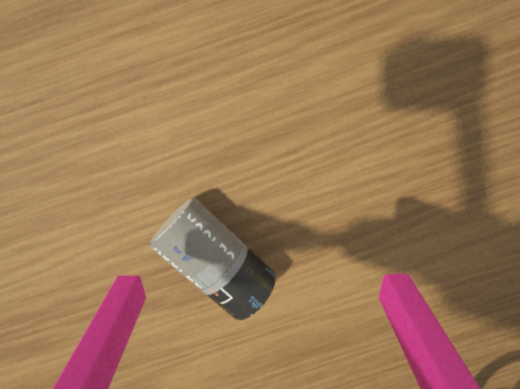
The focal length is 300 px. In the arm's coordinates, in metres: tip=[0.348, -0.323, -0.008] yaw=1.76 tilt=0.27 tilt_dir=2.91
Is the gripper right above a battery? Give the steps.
Battery: pixel (214, 259)
Spot straight below the gripper: (245, 221)
Offset right in the image ≈ -0.017 m
Offset up in the image ≈ -0.008 m
Image right, in the arm's axes = (cos(yaw), sin(yaw)) = (cos(1.76), sin(1.76)) = (-0.188, 0.982)
Image up, in the arm's axes = (-sin(yaw), cos(yaw)) = (-0.982, -0.188)
Move = offset right * image right + offset up * image up = -0.017 * (-0.188, 0.982) + (-0.008) * (-0.982, -0.188) = (0.011, -0.015) m
Target = tip + move = (0.348, -0.323) + (0.011, -0.015) = (0.359, -0.338) m
Length of the move = sqrt(0.011^2 + (-0.015)^2) = 0.019 m
Lined up (within 0.02 m)? 0.019 < 0.02, so yes
